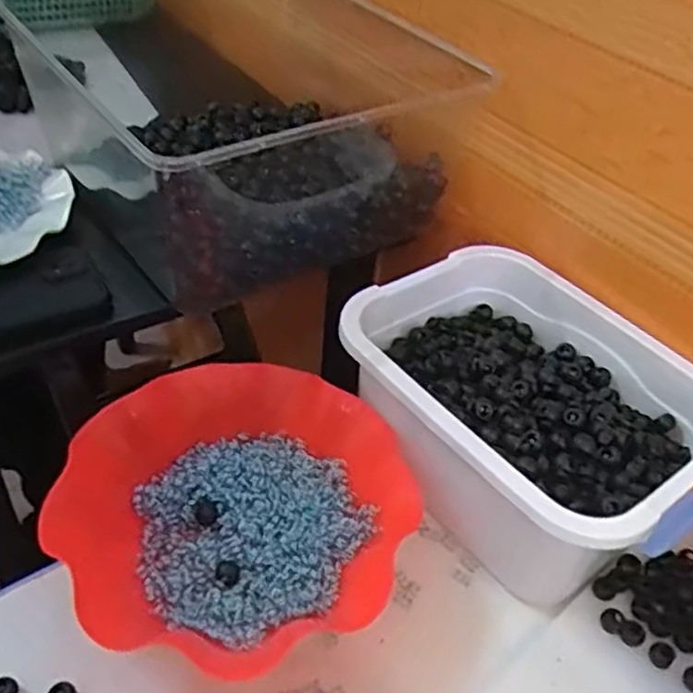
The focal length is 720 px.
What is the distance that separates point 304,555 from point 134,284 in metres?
0.23

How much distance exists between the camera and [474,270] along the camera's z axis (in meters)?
0.58

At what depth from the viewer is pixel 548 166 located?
559 mm

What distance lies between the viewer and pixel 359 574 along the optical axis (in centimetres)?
45.7

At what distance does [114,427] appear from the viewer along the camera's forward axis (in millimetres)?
510

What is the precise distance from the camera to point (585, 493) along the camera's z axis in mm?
451

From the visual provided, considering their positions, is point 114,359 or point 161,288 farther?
point 114,359

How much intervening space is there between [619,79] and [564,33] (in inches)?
2.12

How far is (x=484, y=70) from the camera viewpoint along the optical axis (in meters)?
0.57

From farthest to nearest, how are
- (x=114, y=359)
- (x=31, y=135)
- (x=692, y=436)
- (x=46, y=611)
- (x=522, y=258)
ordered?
(x=114, y=359)
(x=31, y=135)
(x=522, y=258)
(x=692, y=436)
(x=46, y=611)

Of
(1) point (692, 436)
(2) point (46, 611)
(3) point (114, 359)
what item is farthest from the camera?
(3) point (114, 359)

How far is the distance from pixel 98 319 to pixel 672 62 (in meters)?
0.43

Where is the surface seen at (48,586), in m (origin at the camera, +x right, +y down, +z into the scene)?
(-0.191, 0.155, 0.471)

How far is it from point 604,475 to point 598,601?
0.301 feet

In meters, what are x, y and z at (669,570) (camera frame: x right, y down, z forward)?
(0.226, 0.156, 0.502)

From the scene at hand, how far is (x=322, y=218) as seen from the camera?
0.56 meters

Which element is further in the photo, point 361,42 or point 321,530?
point 361,42

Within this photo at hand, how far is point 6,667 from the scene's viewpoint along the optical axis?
0.44m

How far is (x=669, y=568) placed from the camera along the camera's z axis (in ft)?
1.65

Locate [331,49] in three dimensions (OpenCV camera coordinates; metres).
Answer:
(-0.016, -0.304, 0.735)

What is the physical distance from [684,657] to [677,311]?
0.766 ft

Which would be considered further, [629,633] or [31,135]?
[31,135]

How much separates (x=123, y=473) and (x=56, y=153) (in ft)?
1.01
